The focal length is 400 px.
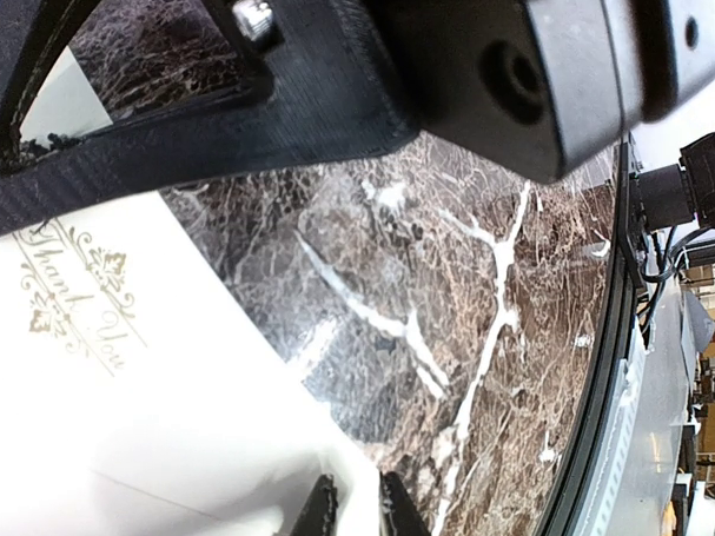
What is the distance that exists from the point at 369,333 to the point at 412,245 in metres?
0.04

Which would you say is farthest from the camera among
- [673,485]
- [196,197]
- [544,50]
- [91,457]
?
[673,485]

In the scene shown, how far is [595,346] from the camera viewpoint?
0.750 ft

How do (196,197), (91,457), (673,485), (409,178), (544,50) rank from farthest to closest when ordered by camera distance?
(673,485)
(409,178)
(196,197)
(91,457)
(544,50)

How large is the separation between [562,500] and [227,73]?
0.816 ft

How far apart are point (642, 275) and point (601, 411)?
0.16 metres

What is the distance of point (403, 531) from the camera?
0.07 m

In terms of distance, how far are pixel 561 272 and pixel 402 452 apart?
145 millimetres

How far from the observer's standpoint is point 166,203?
83mm

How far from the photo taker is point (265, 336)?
0.09m

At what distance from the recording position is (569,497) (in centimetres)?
18.5

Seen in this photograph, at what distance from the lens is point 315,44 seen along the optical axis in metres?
0.04

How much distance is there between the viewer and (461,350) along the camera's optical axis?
0.14 m

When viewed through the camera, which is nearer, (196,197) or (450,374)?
(196,197)

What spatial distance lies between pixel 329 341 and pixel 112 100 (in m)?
0.08

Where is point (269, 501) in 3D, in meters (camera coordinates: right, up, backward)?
(-0.021, -0.056, -0.084)

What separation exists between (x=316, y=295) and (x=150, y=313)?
0.04m

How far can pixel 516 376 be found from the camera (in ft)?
0.52

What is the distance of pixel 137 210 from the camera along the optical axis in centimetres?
7.8

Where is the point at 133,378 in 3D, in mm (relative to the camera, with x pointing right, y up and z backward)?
(-45, -22, -72)

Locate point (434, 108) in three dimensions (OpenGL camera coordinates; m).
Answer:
(0.009, 0.019, -0.046)

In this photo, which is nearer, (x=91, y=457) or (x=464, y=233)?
(x=91, y=457)
